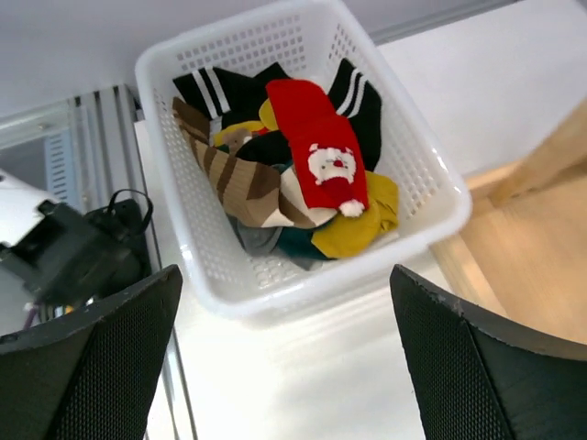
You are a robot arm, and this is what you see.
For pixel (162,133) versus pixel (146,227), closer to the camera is pixel (162,133).
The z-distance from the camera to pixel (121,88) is 55 centimetres.
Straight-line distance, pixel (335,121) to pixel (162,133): 19 centimetres.
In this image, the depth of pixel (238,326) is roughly 40 centimetres.
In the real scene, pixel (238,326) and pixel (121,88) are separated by 41 centimetres, point to point.
